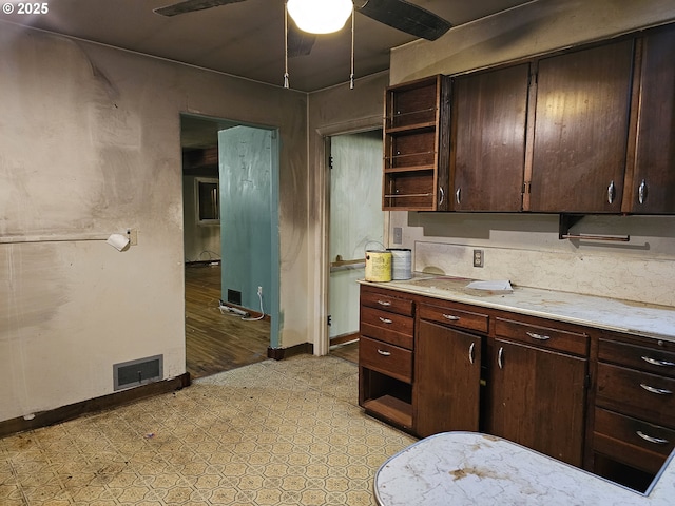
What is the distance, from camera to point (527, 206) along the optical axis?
2.29m

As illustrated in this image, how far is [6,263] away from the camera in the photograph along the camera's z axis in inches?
101

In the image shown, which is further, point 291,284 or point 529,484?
point 291,284

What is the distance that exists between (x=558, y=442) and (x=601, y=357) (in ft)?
1.48

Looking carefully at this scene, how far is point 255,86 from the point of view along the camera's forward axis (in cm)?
364

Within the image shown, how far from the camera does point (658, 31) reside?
1864 mm

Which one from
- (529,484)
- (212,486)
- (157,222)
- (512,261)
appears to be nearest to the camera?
(529,484)

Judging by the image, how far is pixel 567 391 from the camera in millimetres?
1903

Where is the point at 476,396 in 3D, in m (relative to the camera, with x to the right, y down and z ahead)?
(0.71, 0.73, 2.21)

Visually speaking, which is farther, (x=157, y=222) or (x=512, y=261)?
(x=157, y=222)

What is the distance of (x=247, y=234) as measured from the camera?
5363 mm

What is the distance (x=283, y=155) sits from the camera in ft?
12.7

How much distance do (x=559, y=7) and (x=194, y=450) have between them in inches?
122

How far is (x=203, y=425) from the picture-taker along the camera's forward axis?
274 centimetres

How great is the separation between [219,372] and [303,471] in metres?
1.61

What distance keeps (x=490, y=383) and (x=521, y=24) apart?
76.4 inches

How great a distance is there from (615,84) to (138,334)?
321cm

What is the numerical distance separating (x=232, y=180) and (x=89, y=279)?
9.87 ft

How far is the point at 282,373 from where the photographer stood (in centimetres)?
362

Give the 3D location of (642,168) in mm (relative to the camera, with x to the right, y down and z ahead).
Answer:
(1347, -375, 1913)

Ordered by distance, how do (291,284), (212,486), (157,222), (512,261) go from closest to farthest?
(212,486)
(512,261)
(157,222)
(291,284)

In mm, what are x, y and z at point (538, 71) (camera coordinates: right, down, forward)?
(1031, -934, 2227)

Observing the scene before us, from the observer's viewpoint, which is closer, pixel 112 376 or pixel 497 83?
pixel 497 83
